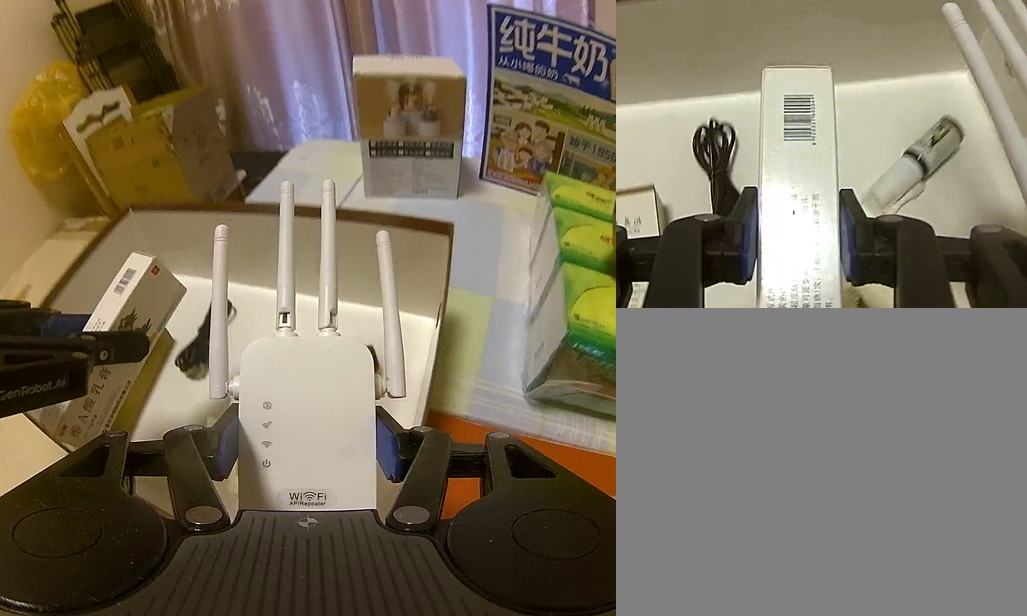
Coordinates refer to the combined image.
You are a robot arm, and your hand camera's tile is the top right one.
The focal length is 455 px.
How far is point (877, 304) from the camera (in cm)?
24.5
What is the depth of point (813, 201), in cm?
13.8
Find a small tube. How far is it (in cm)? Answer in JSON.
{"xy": [923, 157], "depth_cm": 30.0}
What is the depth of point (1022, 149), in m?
0.161
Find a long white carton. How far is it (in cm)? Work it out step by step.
Location: (797, 164)
Edges: (758, 193), (838, 193)
Size in pixels = 838 − 758 = 80 px
Actual size ≈ 2.5 cm
Distance from the camera = focal length × actual size / size in pixels = 455 × 2.5 / 80 = 14.2 cm
